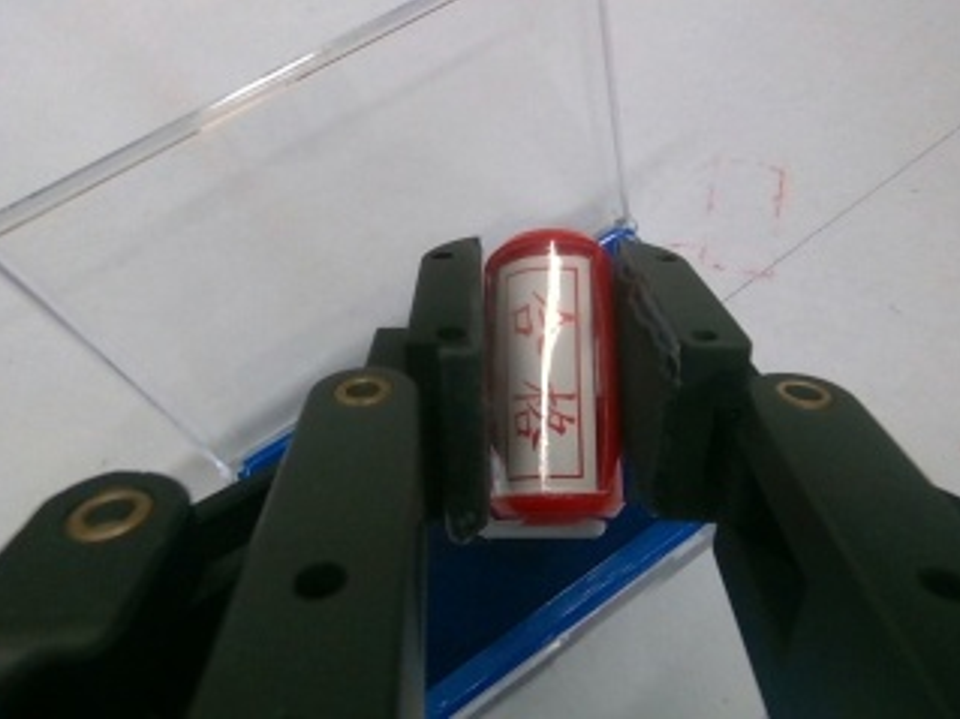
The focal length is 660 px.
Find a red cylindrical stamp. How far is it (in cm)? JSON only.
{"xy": [549, 272], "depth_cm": 10.6}
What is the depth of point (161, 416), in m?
0.195
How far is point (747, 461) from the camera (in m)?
0.078
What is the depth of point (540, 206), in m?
0.218
